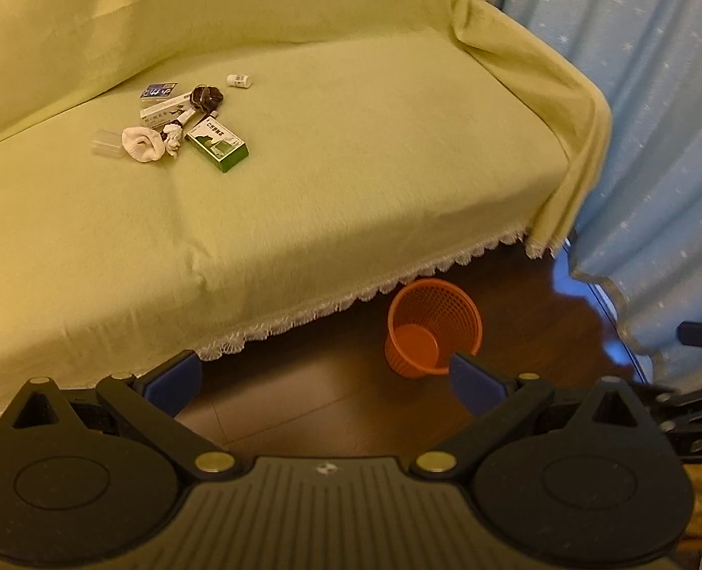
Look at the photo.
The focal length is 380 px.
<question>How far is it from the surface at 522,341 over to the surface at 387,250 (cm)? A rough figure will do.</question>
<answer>58 cm.</answer>
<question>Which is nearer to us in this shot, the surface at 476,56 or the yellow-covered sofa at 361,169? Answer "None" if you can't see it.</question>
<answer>The yellow-covered sofa at 361,169.</answer>
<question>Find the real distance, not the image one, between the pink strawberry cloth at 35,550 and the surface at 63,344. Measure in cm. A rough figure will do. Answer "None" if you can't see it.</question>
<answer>None</answer>
